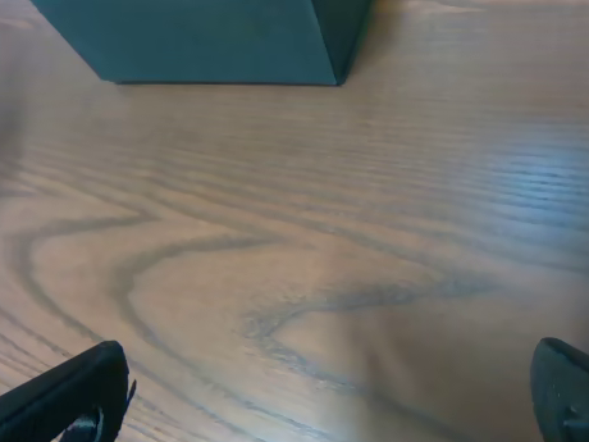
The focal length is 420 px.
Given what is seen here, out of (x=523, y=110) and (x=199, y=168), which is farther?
(x=199, y=168)

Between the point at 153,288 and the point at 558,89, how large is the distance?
24.3 centimetres

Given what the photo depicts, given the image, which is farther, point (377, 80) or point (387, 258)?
point (377, 80)

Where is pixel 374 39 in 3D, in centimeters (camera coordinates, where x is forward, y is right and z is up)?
(27.1, 5.3, 12.0)

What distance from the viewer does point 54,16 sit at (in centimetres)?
29.1

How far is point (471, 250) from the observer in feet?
0.603

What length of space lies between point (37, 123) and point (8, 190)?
65mm

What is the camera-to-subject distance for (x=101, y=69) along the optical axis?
0.330 meters

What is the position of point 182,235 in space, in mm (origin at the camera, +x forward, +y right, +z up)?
(246, -64, -8)

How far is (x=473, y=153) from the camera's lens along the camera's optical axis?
0.206 meters

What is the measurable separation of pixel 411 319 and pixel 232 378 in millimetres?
87

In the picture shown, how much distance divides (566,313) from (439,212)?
6.9cm

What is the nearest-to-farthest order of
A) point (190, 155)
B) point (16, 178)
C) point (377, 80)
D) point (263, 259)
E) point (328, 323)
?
1. point (328, 323)
2. point (263, 259)
3. point (377, 80)
4. point (190, 155)
5. point (16, 178)

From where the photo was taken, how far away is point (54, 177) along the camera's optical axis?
313 millimetres

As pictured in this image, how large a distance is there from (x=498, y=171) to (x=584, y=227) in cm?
4.6

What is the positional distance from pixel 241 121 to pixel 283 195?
71mm

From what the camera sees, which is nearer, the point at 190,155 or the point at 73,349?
the point at 73,349

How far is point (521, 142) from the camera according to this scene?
20.0cm

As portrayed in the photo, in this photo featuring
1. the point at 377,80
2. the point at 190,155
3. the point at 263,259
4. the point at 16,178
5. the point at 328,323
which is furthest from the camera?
the point at 16,178

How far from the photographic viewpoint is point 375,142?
0.230 meters

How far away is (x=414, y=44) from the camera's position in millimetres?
257

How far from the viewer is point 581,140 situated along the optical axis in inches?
7.46

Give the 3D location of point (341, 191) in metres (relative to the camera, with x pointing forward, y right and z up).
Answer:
(0.223, 0.025, 0.016)
